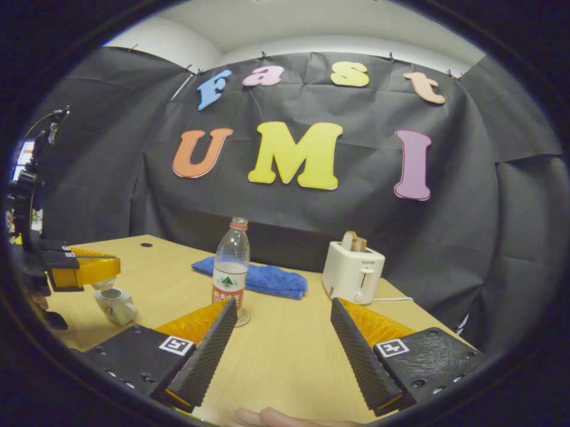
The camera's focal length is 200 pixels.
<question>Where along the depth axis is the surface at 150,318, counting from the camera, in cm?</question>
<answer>About 23.3 cm</answer>
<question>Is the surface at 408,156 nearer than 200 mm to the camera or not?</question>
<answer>No</answer>
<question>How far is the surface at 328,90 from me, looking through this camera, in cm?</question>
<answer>About 71.4 cm</answer>
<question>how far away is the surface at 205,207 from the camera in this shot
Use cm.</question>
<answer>About 79.6 cm</answer>
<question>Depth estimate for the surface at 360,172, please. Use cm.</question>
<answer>About 63.4 cm</answer>
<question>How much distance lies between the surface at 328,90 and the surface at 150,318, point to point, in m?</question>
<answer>About 1.108 m</answer>
